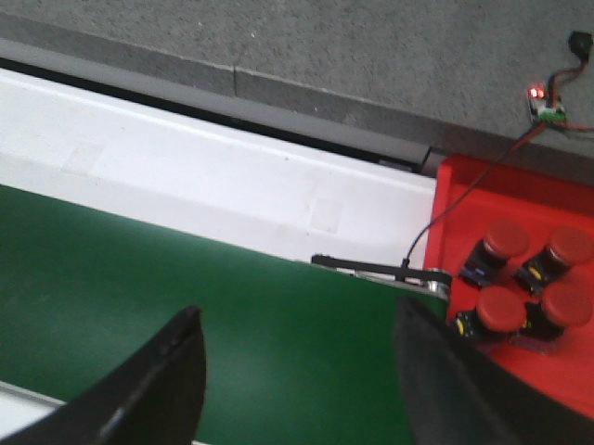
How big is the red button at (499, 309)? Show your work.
Real span ≈ 3.6 cm
Edge pixels: (476, 309), (524, 309)
Span in the image = 524 - 476 = 48 px
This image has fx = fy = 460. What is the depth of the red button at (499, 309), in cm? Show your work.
Distance = focal length × real span / span in the image = 460 × 3.6 / 48 = 34.5 cm
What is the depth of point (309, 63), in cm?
47.3
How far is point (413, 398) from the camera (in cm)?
10.0
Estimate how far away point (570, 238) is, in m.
0.392
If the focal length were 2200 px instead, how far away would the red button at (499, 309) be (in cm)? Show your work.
Distance = focal length × real span / span in the image = 2200 × 3.6 / 48 = 165.0 cm
